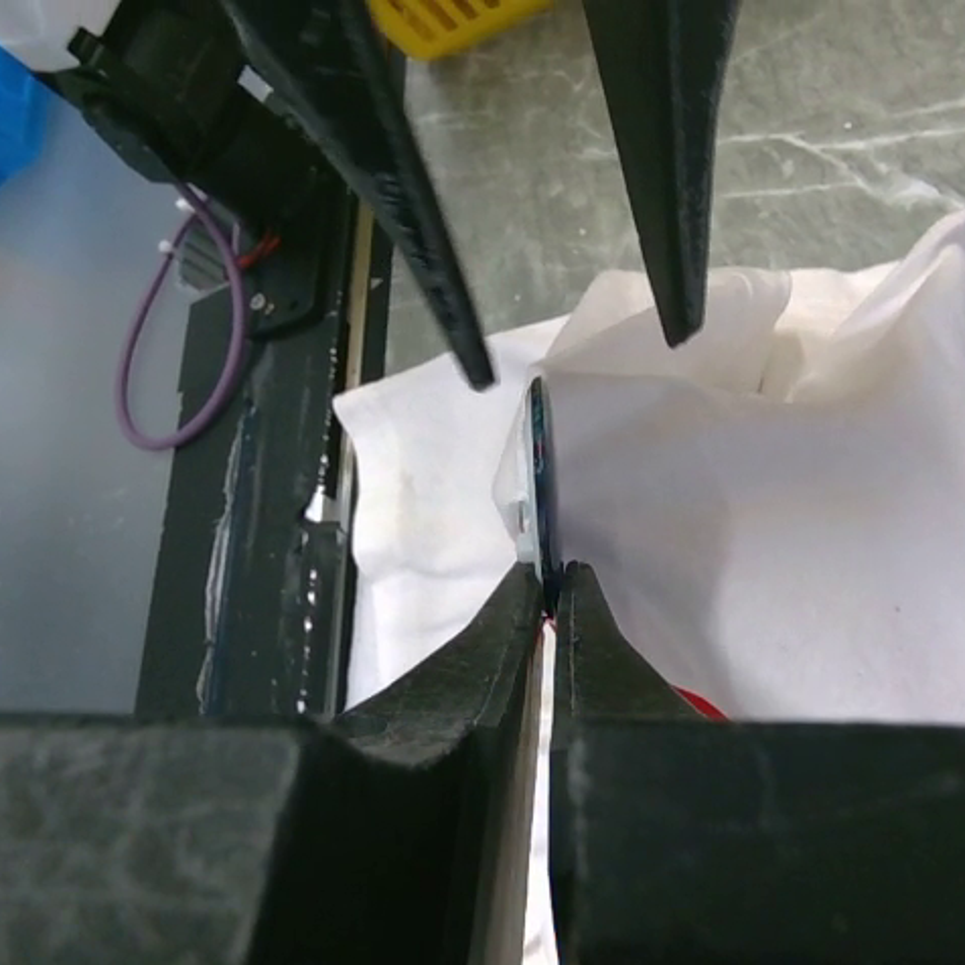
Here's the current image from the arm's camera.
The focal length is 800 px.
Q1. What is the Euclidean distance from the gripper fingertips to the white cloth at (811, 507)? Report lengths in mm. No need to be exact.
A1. around 57mm

